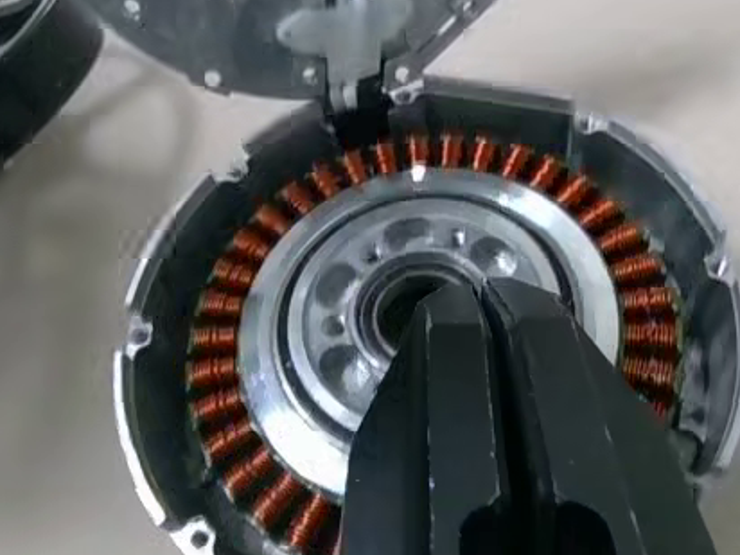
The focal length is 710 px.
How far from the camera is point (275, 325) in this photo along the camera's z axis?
11.5cm

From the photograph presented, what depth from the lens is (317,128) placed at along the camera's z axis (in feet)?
0.40

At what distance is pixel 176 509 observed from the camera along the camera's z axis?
0.338 ft

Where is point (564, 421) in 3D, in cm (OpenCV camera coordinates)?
(1.8, 1.4, 6.7)

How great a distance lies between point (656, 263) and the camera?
107 mm

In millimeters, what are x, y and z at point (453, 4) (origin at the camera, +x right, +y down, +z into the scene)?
(15, -48, 122)

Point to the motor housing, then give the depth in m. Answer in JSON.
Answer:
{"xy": [340, 369], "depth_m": 0.108}

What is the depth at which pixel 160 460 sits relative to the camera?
0.11 meters

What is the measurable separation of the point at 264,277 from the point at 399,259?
0.075ft

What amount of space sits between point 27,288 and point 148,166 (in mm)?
40

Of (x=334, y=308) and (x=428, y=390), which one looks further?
(x=334, y=308)

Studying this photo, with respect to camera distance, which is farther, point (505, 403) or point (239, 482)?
point (239, 482)

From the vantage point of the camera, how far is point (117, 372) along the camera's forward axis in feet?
0.36

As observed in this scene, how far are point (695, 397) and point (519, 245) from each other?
34 millimetres

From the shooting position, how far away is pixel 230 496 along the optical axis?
10.5 centimetres

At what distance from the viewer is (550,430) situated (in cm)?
6.6

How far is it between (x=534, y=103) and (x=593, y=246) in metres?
0.03

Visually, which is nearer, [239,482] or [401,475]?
[401,475]
